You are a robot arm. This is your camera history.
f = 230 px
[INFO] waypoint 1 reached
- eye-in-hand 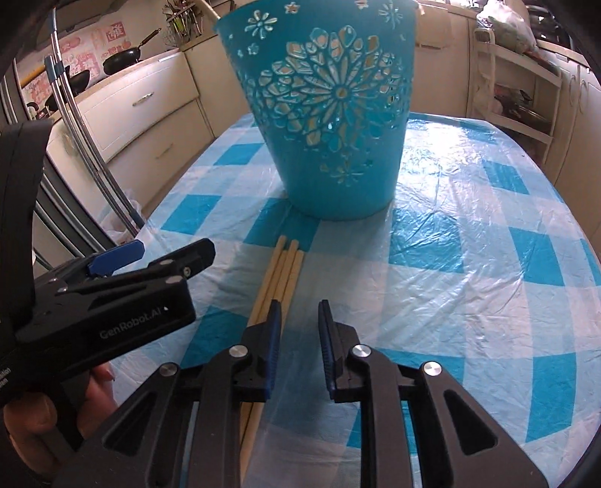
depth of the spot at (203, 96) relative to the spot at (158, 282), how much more 103.6 cm
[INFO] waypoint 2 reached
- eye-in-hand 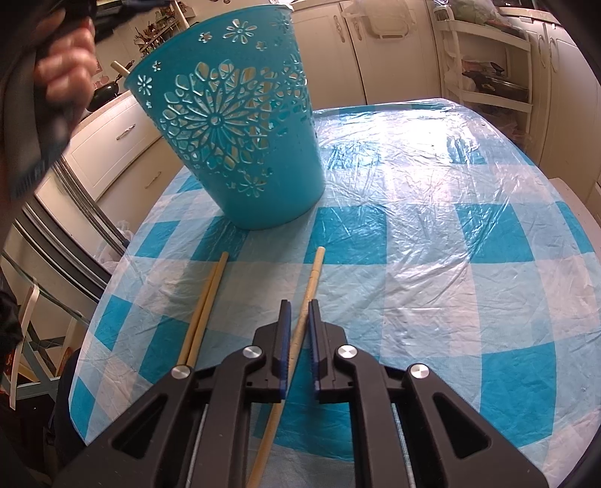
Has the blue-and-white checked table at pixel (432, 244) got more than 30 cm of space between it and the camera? No
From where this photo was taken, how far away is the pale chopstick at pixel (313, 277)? 15.3 cm
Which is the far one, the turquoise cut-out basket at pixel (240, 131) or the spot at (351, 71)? The spot at (351, 71)
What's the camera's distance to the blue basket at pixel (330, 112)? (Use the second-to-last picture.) 11.3 cm
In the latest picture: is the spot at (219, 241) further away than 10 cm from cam Yes
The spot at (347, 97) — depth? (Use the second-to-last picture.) 10.4 cm
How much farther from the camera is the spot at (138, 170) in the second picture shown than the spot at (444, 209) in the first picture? 80.0 cm
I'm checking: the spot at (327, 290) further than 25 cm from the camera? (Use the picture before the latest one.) No
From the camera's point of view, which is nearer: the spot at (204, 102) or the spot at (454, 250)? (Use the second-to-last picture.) The spot at (454, 250)
